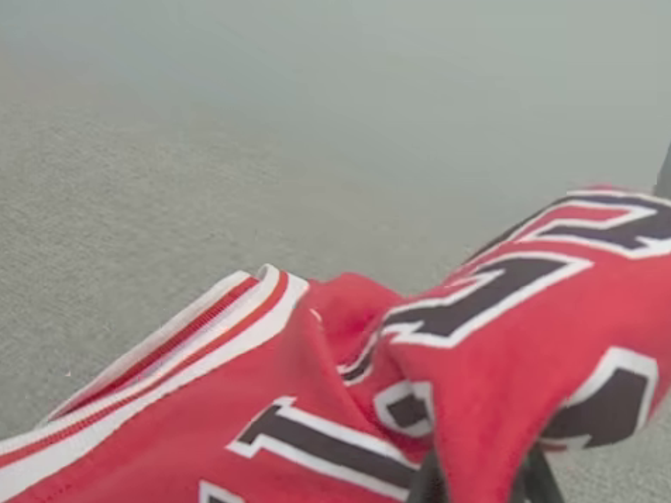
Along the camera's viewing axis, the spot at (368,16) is 737 millimetres out.
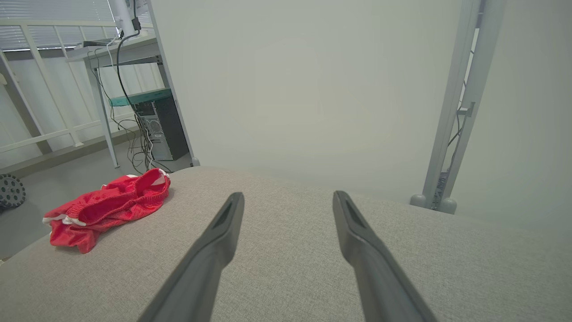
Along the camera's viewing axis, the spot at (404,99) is 562 millimetres out.
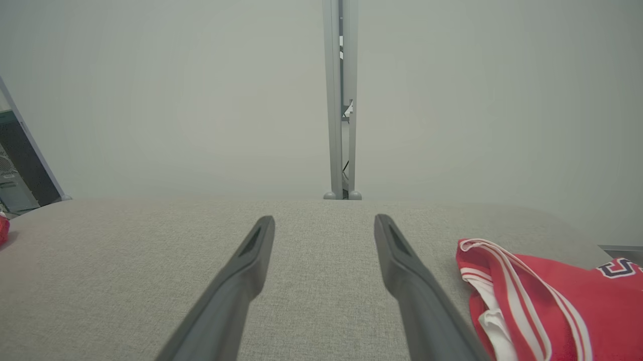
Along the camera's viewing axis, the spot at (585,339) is 164 millimetres out.
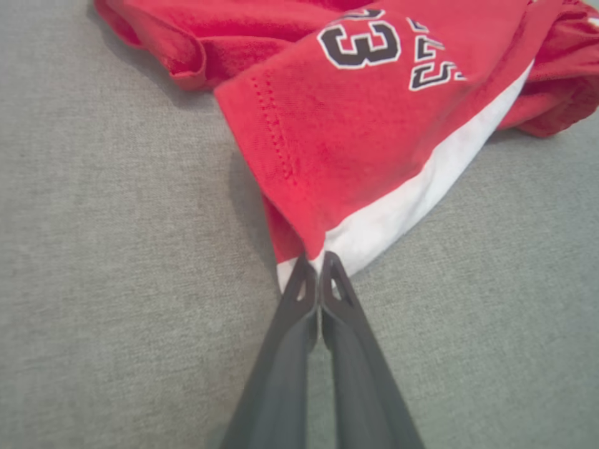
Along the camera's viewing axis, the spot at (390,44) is 114 millimetres out.
